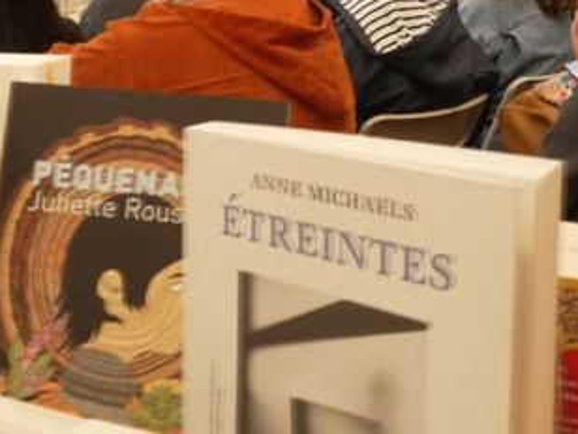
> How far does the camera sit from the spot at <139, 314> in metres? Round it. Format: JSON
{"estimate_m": 1.8}
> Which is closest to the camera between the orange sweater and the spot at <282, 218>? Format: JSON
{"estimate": "spot at <282, 218>"}
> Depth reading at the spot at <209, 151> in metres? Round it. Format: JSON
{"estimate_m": 1.6}
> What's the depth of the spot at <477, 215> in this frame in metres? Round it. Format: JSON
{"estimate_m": 1.5}
